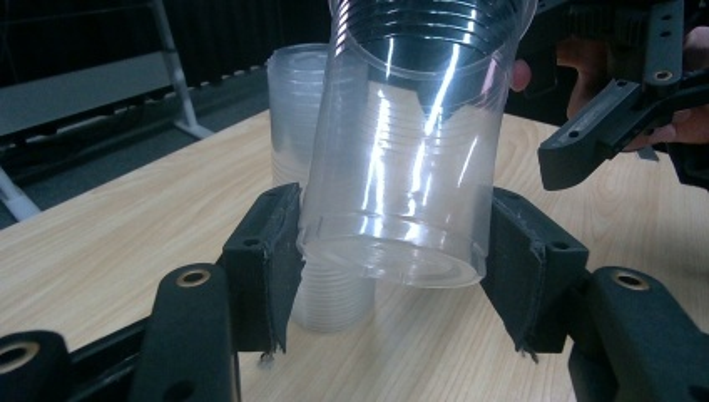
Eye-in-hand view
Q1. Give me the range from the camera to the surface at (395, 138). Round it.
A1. 3 in.

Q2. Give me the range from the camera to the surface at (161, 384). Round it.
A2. 2 in.

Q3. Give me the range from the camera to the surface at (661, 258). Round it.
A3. 13 in.

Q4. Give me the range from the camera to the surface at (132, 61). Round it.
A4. 59 in.

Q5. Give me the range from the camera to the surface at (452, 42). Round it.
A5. 3 in.

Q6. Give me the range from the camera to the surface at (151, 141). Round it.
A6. 68 in.

